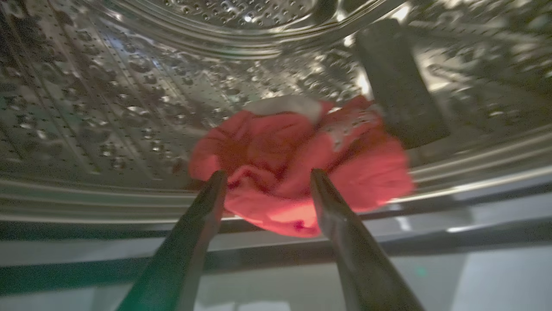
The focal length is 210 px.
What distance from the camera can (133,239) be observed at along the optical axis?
160 millimetres

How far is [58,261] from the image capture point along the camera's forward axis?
0.132 m

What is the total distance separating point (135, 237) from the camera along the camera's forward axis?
0.160m

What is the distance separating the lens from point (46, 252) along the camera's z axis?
130 mm
